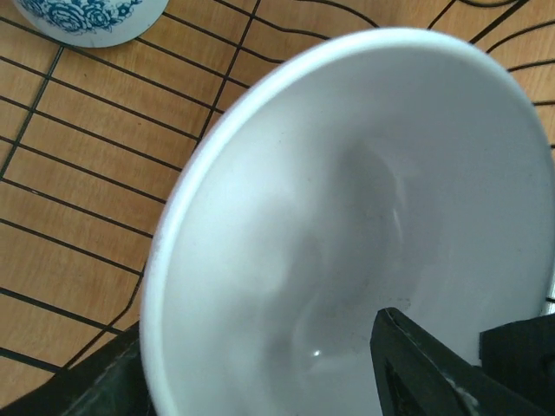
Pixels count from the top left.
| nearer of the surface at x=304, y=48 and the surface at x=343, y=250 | the surface at x=343, y=250 |
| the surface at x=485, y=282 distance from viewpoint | 0.119 metres |
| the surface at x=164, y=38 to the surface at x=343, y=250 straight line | 0.236 metres |
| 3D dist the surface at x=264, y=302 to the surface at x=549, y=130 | 0.327 metres |
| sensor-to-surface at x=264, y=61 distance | 0.278 metres |
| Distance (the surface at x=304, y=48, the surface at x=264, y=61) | 0.036 metres |
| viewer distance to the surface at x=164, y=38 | 0.270 metres |
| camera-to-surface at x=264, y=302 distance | 0.121 metres |
